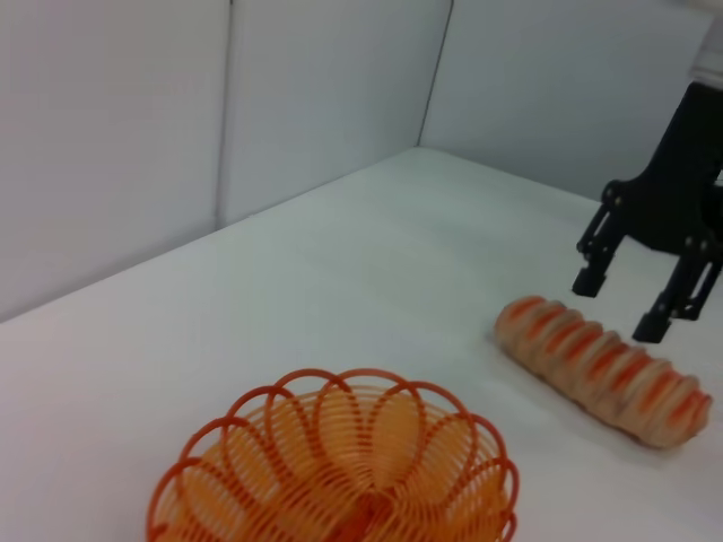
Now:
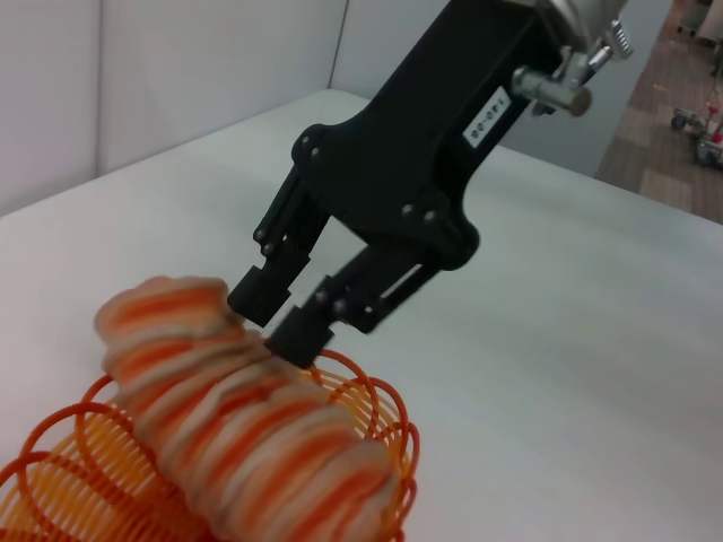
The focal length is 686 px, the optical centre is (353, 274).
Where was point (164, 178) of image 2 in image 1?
[274, 230]
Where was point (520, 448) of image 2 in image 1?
[611, 485]
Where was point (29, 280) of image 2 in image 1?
[166, 317]
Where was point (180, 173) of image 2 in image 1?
[287, 225]
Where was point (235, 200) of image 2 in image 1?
[337, 249]
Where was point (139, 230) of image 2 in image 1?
[254, 276]
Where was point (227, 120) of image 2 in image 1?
[328, 177]
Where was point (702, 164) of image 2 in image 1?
out of view
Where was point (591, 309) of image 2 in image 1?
[682, 358]
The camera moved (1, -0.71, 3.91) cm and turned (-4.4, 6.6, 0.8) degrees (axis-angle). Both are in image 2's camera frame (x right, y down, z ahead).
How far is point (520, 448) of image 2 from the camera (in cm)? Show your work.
Same point in image 1: (611, 485)
Lens distortion: small
With the camera's turn undone = (611, 485) rotated by (4.4, -6.6, -0.8) degrees = (522, 419)
Parallax in y = 419 - 448 = -29 px
Pixels from centre = 419 - 274 = 145 px
Depth = (focal length * move down - pixels from centre * move ahead) / parallax = (686 * (-0.71) - 145 * 3.91) / (-29) = (-487.06 - 566.95) / (-29) = -1054.01 / (-29) = 36.3 cm
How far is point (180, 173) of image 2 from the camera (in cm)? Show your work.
Same point in image 1: (287, 225)
Lens distortion: small
With the camera's turn undone = (287, 225) rotated by (4.4, -6.6, -0.8) degrees = (204, 172)
Parallax in x = 204 - 180 = 24 px
Pixels from centre = 204 - 353 = -149 px
Depth = (focal length * move right - pixels from centre * move ahead) / parallax = (686 * 1 - (-149) * 3.91) / 24 = (686 - (-582.59)) / 24 = 1268.59 / 24 = 52.9 cm
